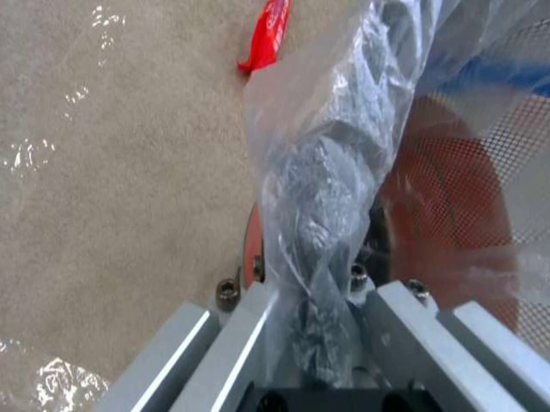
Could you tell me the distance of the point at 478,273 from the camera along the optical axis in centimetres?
19.3

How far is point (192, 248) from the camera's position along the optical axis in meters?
0.385

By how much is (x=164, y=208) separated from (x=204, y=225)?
0.057 m

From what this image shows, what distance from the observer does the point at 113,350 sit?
326mm

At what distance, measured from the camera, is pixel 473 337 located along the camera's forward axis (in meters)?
0.073

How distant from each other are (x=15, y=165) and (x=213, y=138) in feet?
0.779

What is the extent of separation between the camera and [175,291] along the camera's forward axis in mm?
365

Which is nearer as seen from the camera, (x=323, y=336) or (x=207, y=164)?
(x=323, y=336)

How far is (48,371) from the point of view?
29.9 cm

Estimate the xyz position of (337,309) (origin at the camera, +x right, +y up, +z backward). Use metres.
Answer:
(0.021, -0.025, -0.091)

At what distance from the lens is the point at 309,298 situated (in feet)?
0.296

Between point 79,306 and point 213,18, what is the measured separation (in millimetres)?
382

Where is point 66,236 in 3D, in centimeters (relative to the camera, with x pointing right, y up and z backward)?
(-24.5, -2.7, -32.8)

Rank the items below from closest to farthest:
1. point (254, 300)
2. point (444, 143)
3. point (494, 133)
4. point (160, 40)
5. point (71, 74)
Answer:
point (254, 300)
point (494, 133)
point (444, 143)
point (71, 74)
point (160, 40)

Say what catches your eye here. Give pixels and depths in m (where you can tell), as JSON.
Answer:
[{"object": "red wrapper", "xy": [267, 34], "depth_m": 0.462}, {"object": "crinkled clear bag", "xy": [321, 189]}]

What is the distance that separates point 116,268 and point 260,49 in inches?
12.73

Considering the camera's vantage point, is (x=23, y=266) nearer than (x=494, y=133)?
No

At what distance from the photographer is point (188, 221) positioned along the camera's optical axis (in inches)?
15.32
